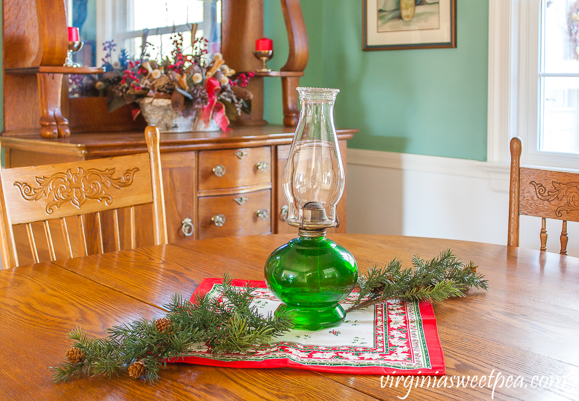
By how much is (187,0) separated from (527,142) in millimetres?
1750

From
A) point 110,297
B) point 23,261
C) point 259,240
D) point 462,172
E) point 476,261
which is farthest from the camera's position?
point 462,172

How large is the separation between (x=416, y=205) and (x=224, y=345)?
2307 millimetres

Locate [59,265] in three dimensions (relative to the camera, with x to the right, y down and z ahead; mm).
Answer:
(-495, 139, 1239)

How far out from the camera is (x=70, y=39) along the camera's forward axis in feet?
7.97

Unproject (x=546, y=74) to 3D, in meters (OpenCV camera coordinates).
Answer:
(1.09, -0.54, 2.45)

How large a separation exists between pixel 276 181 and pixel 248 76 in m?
0.75

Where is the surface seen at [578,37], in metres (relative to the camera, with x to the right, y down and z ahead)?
(1.18, -0.67, 2.36)

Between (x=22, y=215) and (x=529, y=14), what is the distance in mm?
2163

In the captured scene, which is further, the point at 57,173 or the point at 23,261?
the point at 23,261

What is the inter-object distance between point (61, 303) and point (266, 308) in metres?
0.36

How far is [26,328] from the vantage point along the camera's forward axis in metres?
0.89

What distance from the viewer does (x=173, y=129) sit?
2525 mm

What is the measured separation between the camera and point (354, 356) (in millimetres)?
783

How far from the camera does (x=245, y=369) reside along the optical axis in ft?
2.47

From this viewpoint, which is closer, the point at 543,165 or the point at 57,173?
the point at 57,173

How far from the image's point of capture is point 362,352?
794 millimetres

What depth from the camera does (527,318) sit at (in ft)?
3.01

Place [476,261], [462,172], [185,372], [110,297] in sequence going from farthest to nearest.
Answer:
[462,172], [476,261], [110,297], [185,372]

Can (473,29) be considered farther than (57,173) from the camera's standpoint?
Yes

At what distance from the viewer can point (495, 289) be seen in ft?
3.48

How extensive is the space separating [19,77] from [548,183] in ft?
6.71

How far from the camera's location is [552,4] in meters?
2.41
